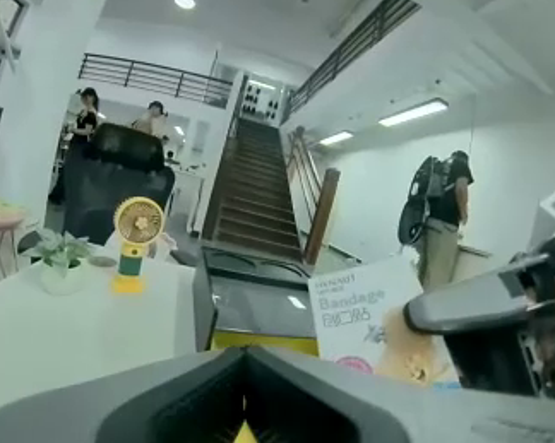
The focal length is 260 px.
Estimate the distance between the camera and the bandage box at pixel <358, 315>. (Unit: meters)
0.2
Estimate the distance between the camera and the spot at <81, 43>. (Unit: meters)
1.0
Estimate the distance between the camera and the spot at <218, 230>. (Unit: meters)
3.2
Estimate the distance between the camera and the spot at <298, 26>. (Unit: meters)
5.9
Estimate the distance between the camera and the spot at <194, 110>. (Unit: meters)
6.2
